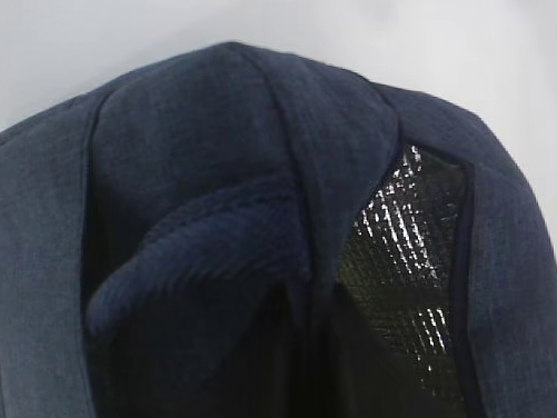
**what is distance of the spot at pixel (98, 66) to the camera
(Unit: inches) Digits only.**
11.4

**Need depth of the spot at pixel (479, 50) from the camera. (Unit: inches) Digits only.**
17.0

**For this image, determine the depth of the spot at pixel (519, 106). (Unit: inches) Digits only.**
17.7

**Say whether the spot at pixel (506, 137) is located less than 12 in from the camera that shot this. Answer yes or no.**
No.

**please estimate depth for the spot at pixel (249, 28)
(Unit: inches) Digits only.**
13.1

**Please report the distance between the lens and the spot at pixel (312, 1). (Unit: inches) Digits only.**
14.1

